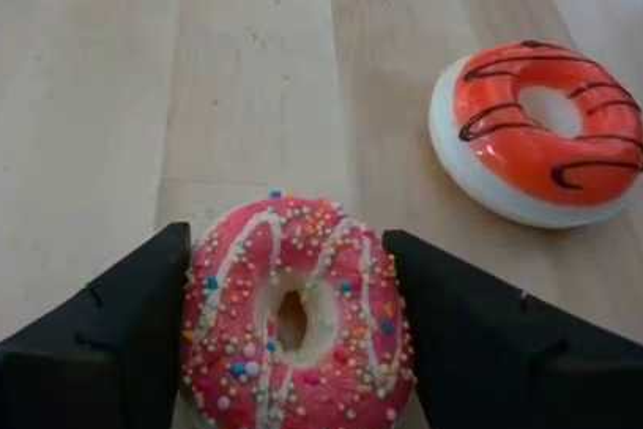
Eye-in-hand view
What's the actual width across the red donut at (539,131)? 4.8 centimeters.
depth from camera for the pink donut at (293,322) 9.5 centimeters.
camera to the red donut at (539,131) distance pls 11.2 centimeters.
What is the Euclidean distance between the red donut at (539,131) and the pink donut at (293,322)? 6.9 centimeters.
